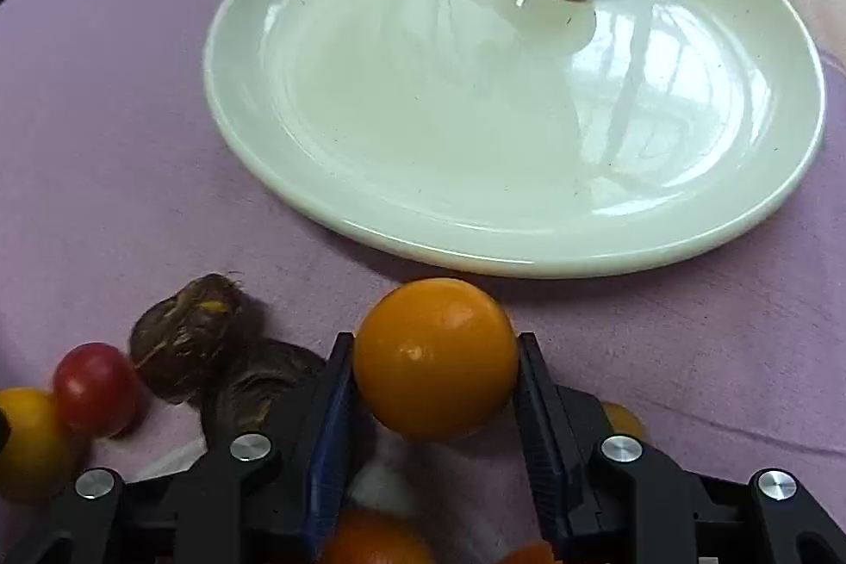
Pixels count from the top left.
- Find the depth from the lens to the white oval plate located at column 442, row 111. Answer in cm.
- I'd estimate 20.0 cm.
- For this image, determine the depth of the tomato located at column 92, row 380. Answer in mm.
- It's roughly 126 mm from the lens.
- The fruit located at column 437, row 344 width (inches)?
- I'd put it at 1.4 in.
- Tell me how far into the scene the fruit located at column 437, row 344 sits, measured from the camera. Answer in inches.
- I'd estimate 4.0 in.
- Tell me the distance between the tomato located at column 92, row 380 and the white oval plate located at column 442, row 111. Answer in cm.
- 15.4 cm
